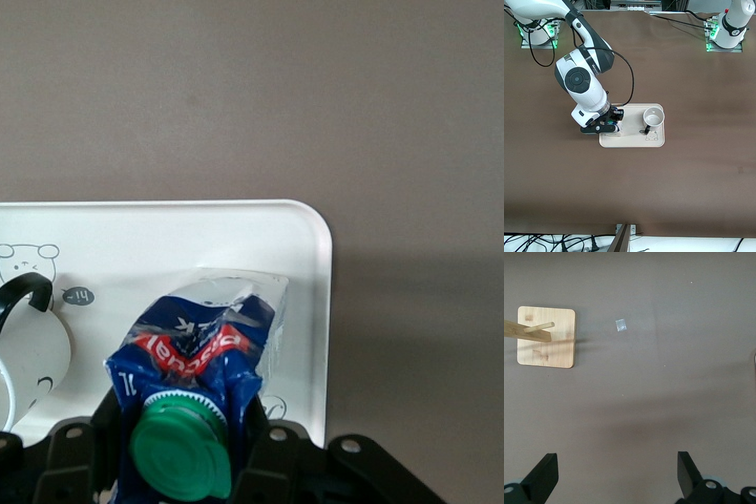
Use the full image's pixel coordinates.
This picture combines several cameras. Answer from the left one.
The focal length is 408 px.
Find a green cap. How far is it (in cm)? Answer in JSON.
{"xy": [181, 457], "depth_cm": 11.8}
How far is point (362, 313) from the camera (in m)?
0.307
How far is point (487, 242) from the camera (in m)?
0.285
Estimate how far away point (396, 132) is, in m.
0.283
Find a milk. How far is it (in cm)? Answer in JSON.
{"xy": [197, 363], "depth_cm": 13.4}
